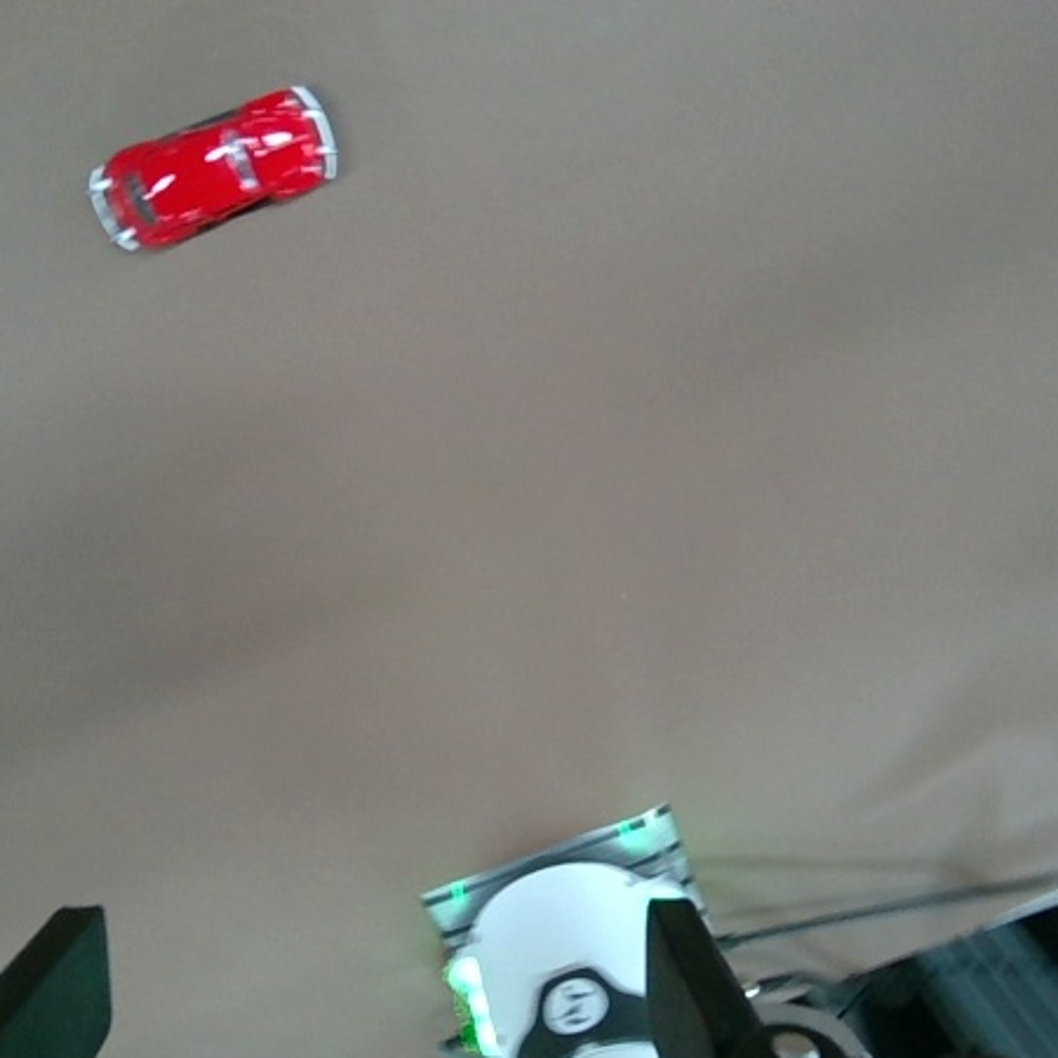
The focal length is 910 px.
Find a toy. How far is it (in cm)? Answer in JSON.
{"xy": [163, 189], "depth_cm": 42.9}
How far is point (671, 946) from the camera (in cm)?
13.2
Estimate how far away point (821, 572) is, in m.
0.591
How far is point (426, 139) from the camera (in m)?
0.456
